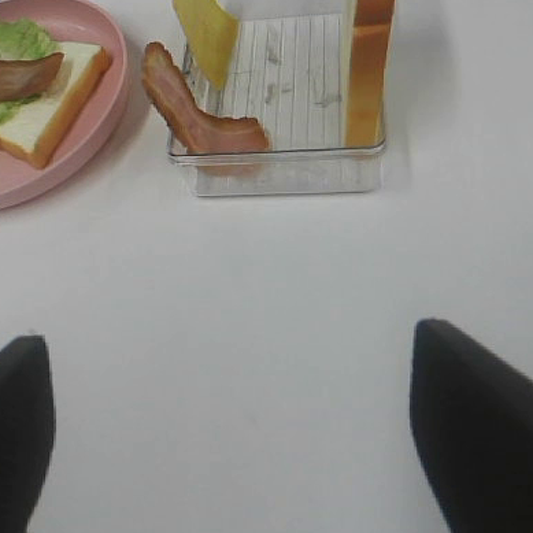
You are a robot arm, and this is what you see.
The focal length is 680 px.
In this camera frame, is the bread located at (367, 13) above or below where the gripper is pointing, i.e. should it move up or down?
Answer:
I'd say up.
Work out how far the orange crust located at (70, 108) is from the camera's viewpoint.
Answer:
About 0.503 m.
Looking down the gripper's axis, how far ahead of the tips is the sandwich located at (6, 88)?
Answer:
Estimated 0.400 m.
